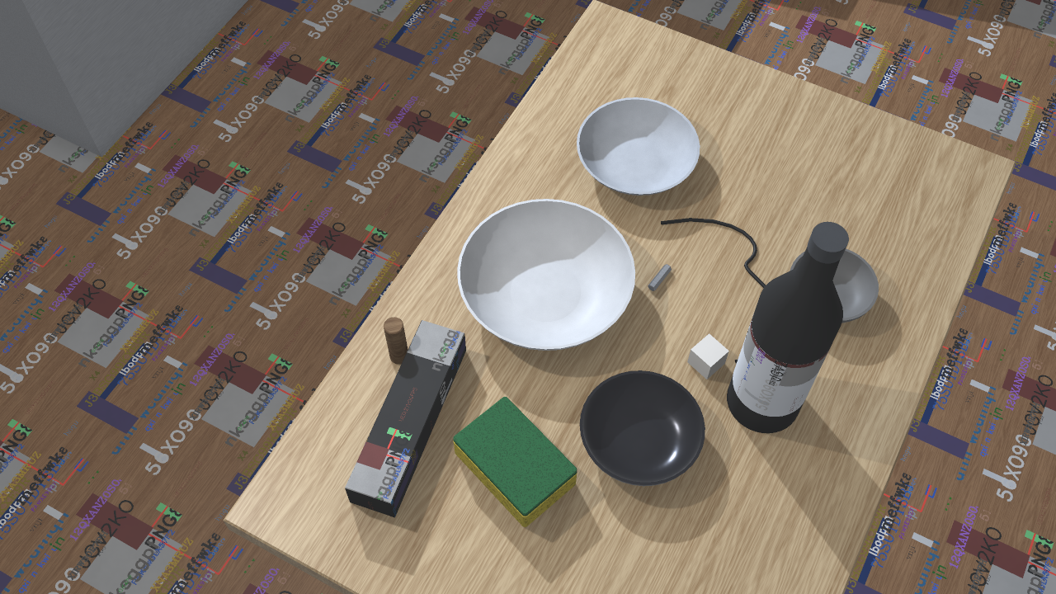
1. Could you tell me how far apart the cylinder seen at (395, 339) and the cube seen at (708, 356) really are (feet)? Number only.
1.1
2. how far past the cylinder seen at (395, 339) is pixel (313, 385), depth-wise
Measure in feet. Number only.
3.1
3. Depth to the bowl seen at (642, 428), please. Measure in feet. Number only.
3.8
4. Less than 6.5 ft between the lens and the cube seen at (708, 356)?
Yes
